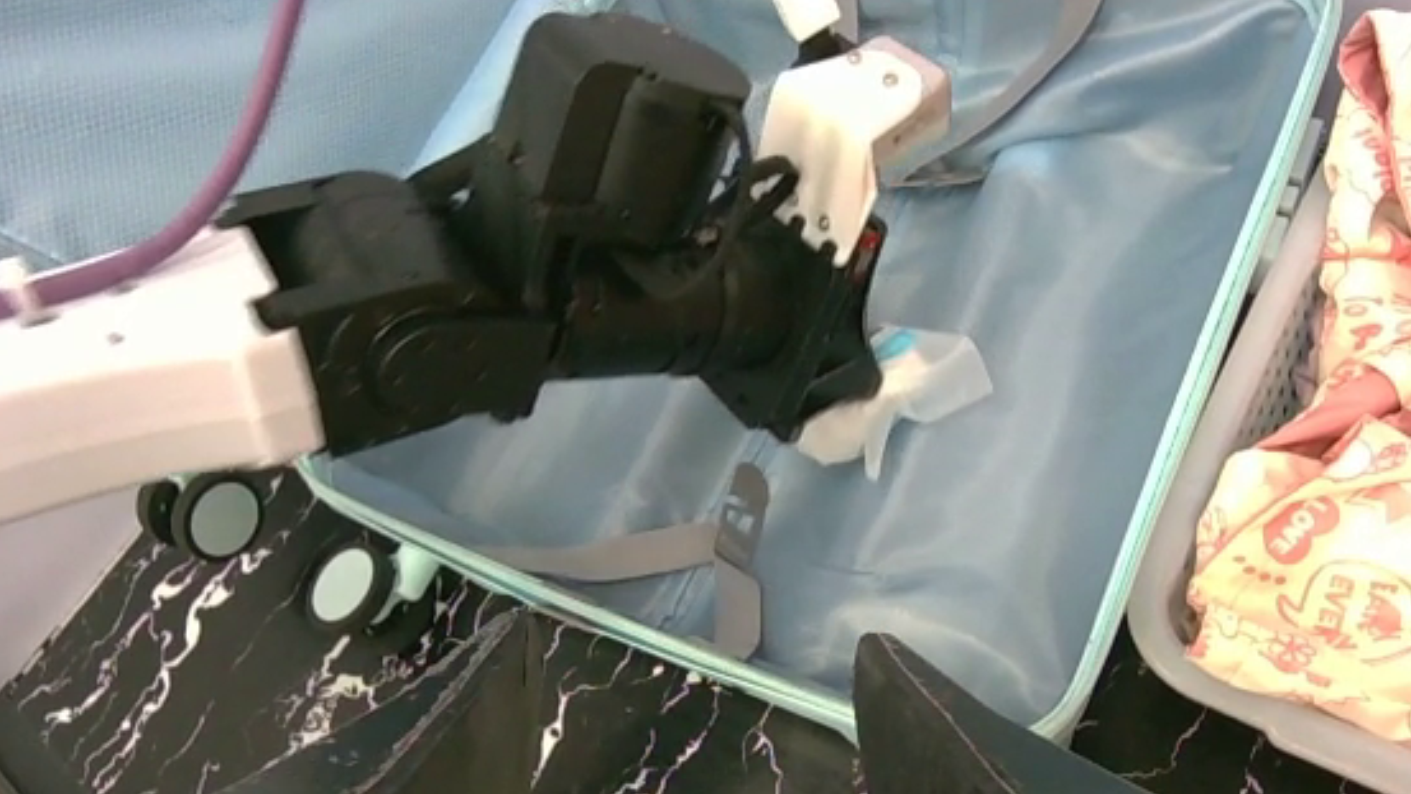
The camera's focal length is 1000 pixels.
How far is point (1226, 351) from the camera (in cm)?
39.8
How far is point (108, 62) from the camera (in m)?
0.485
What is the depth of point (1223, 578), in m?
0.370
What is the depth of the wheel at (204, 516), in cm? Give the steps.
Physical span ≈ 5.3 cm
Opposite edges: (172, 516), (261, 516)
Apparent span = 261 − 172 = 89 px
Depth = focal length × physical span / apparent span = 1000 × 5.3 / 89 = 59.6 cm
